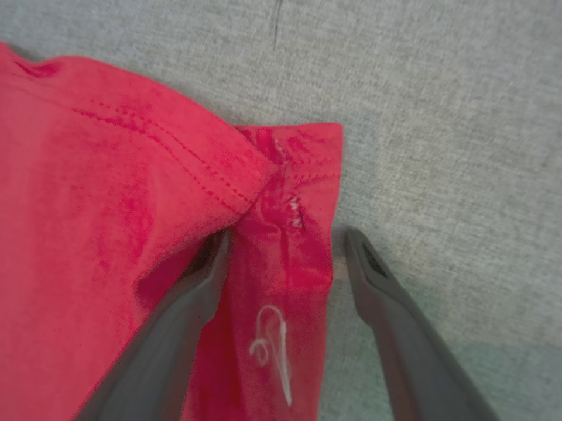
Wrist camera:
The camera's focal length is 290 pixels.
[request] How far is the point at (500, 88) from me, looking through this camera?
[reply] 0.089 metres.
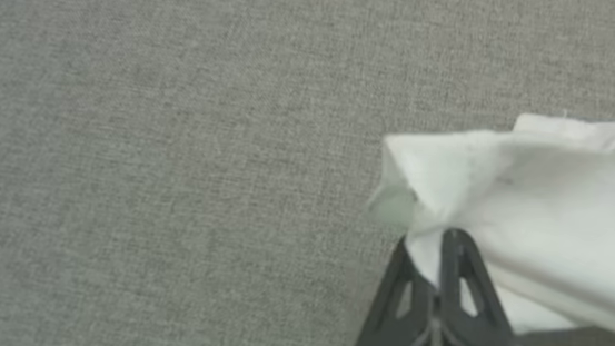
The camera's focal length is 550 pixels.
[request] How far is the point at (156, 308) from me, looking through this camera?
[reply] 0.151 metres.
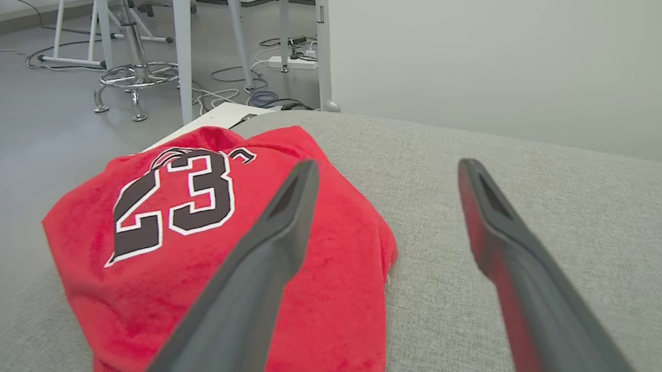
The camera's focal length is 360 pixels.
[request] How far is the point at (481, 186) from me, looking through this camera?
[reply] 0.088 metres.
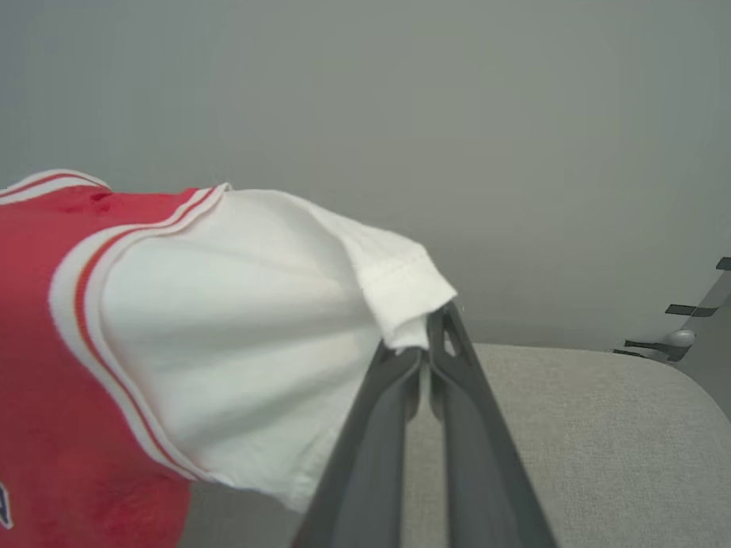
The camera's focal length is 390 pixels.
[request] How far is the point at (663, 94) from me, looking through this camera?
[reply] 0.328 metres.
